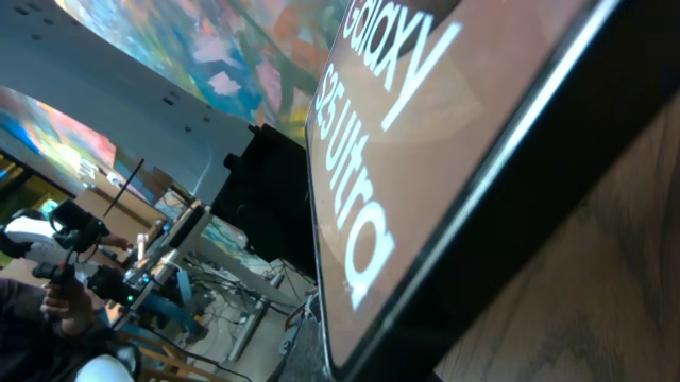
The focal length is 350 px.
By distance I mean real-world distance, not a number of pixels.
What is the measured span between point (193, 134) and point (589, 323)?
27.7cm

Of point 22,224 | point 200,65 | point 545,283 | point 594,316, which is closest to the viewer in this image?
point 594,316

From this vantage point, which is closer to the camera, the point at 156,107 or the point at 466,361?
the point at 466,361

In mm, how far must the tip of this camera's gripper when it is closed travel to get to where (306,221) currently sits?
201

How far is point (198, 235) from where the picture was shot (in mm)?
1380

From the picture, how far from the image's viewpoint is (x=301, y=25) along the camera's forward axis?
2.889 ft

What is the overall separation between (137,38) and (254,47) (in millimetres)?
537

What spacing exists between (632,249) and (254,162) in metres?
0.253

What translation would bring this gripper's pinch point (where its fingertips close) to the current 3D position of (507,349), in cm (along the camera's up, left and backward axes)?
(-5.9, -10.1, -10.6)

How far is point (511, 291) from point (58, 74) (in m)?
0.332

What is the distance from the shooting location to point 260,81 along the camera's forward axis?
1.108 m

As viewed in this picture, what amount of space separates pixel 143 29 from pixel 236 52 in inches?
15.39

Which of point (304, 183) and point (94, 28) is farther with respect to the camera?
point (94, 28)

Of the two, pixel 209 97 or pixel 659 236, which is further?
pixel 209 97

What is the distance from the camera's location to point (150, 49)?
1245mm

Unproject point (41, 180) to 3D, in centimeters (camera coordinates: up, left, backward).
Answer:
(9.9, 344.0, -398.2)

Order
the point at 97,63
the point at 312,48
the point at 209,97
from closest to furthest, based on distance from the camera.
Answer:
the point at 97,63 < the point at 312,48 < the point at 209,97

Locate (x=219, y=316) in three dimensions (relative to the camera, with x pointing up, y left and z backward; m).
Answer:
(-1.001, 0.921, -2.696)

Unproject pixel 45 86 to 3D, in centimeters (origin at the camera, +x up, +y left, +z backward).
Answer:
(7.0, 19.7, -23.0)

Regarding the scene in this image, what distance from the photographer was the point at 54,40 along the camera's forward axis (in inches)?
9.13

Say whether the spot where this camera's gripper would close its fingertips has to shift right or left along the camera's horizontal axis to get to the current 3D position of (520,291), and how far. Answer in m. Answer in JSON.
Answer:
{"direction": "right", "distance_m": 0.117}

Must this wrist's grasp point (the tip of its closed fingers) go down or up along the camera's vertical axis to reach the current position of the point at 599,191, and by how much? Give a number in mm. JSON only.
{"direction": "up", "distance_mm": 33}

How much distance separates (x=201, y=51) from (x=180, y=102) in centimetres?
99.9

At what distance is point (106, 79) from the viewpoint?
240 millimetres

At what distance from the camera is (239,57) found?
107.1 centimetres

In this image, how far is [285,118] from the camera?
1.201m

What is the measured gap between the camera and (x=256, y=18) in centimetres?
92.5
